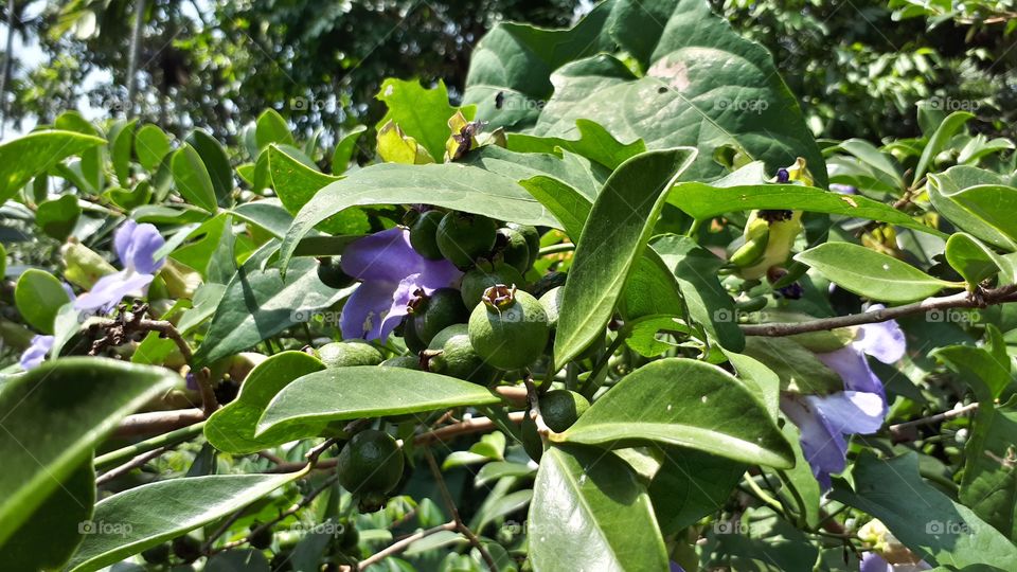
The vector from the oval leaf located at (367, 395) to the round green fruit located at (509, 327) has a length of 5.0 cm.
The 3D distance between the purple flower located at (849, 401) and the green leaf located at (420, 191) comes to 18.7 cm.
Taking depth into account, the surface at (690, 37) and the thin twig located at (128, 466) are 31.0 cm apart.
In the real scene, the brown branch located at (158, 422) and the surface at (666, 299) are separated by 20.4 cm, point to point.
